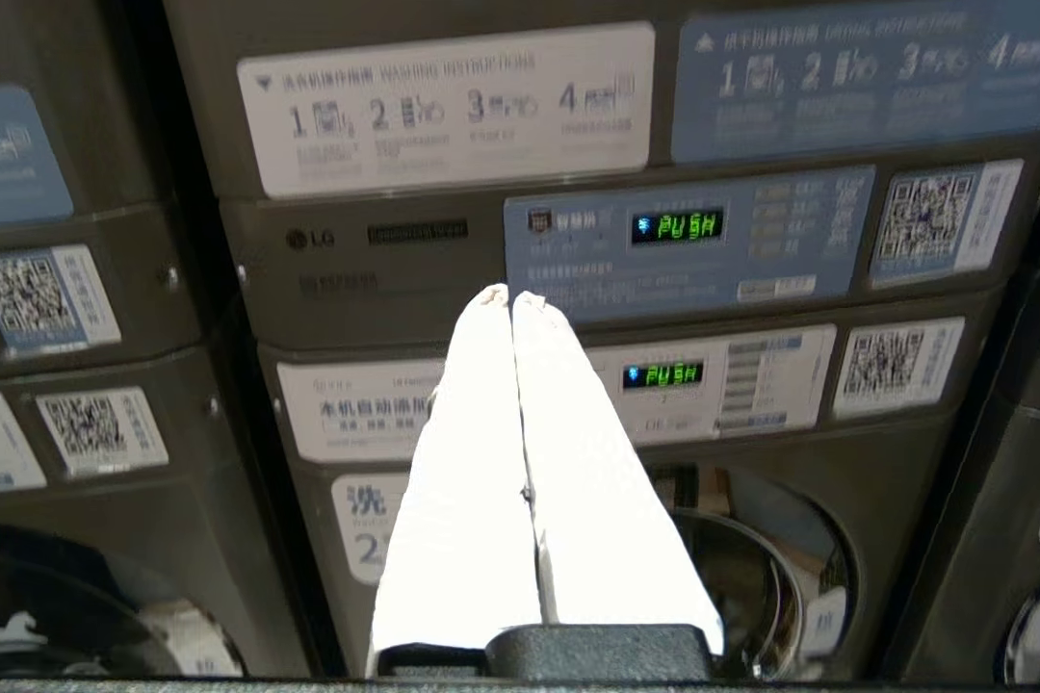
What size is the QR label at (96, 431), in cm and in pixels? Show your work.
Real span ≈ 9.6 cm
Opposite edges: (53, 437), (156, 425)
Span in pixels = √((156 − 53)² + (437 − 425)²) = 104 px
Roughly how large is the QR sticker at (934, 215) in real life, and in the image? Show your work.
Real span ≈ 6.8 cm
Opposite edges: (884, 217), (966, 214)
Span in pixels = √((966 − 884)² + (217 − 214)²) = 82 px
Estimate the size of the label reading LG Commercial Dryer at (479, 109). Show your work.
Real span ≈ 28.4 cm
Opposite edges: (251, 130), (650, 94)
Span in pixels = √((650 − 251)² + (130 − 94)²) = 401 px
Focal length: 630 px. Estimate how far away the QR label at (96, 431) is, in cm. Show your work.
Depth = focal length × real span / span in pixels = 630 × 9.6 / 104 = 58.2 cm
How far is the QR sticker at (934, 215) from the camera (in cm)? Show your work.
Depth = focal length × real span / span in pixels = 630 × 6.8 / 82 = 52.2 cm
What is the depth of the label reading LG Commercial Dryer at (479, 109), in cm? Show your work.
Depth = focal length × real span / span in pixels = 630 × 28.4 / 401 = 44.6 cm
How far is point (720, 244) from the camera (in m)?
0.492
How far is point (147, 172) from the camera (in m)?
0.499
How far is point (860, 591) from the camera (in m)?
0.715
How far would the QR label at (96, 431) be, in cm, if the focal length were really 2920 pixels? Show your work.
Depth = focal length × real span / span in pixels = 2920 × 9.6 / 104 = 269.5 cm
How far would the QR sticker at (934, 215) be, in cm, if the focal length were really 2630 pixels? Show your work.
Depth = focal length × real span / span in pixels = 2630 × 6.8 / 82 = 218.1 cm
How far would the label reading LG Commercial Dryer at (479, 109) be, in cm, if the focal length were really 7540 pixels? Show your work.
Depth = focal length × real span / span in pixels = 7540 × 28.4 / 401 = 534.0 cm
